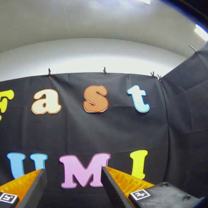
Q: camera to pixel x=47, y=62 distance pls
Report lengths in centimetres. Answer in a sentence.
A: Pixel x=47, y=62 lies at roughly 125.9 cm from the camera.
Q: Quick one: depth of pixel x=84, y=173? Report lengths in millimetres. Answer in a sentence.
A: Seen from the camera, pixel x=84, y=173 lies at a depth of 632 mm.
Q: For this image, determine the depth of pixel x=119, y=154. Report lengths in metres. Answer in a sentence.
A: Pixel x=119, y=154 lies at roughly 0.740 m from the camera.
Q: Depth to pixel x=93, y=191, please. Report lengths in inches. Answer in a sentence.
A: Relative to the camera, pixel x=93, y=191 sits at a depth of 23.1 in.
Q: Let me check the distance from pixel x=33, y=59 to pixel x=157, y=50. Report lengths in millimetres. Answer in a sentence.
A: The distance from pixel x=33, y=59 to pixel x=157, y=50 is 2177 mm.
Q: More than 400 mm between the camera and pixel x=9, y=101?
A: Yes
